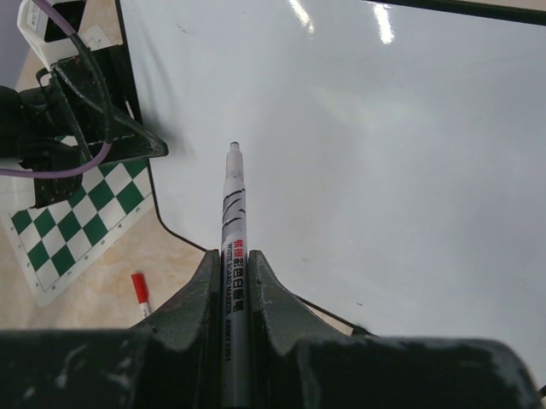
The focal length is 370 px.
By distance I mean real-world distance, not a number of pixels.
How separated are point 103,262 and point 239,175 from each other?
1.399 feet

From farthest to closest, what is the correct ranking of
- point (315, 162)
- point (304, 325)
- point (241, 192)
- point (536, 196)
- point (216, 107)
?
point (216, 107) > point (315, 162) > point (536, 196) > point (241, 192) > point (304, 325)

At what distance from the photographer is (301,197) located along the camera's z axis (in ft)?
1.017

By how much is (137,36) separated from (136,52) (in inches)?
0.57

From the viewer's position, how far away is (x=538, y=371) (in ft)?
0.973

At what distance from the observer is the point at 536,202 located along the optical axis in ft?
0.752

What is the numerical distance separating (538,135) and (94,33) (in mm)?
633

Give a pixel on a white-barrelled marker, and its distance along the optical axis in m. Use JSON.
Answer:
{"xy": [235, 205], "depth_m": 0.152}

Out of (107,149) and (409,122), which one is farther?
(107,149)

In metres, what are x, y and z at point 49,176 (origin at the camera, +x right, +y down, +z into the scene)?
(-0.231, -0.029, 0.363)

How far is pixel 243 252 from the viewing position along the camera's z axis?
13.1 cm

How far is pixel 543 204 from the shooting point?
0.746ft

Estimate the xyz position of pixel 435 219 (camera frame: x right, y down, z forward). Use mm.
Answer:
(116, 11, 272)

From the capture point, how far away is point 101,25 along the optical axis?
58.9 cm

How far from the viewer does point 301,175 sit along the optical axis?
0.975 ft

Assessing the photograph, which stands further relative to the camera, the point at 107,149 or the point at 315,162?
the point at 107,149

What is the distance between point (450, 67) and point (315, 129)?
91 millimetres

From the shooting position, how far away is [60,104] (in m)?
0.328
